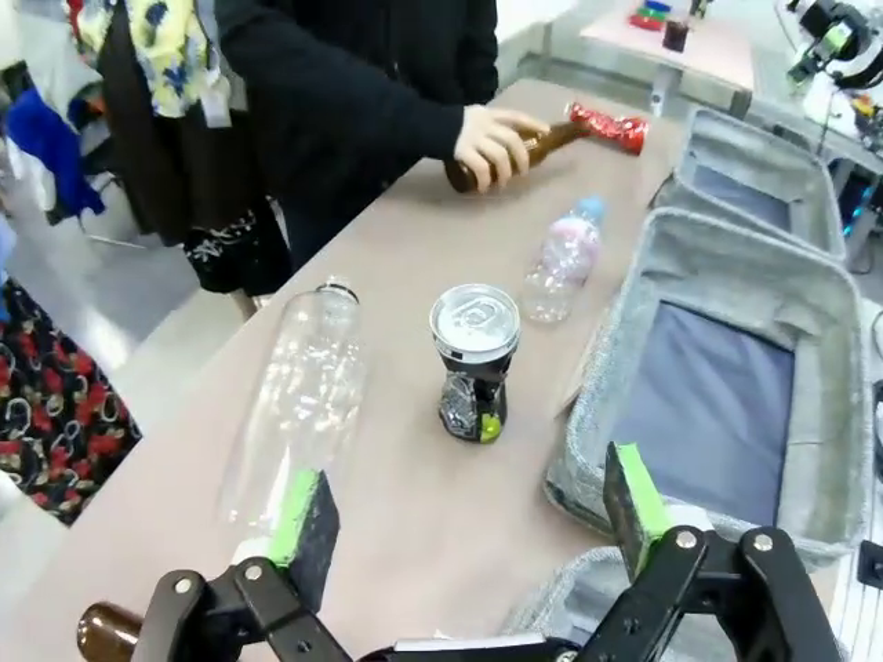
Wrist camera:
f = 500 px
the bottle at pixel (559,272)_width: 5.4 centimetres
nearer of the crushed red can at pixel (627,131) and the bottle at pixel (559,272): the bottle
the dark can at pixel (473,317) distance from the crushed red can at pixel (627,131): 51.1 centimetres
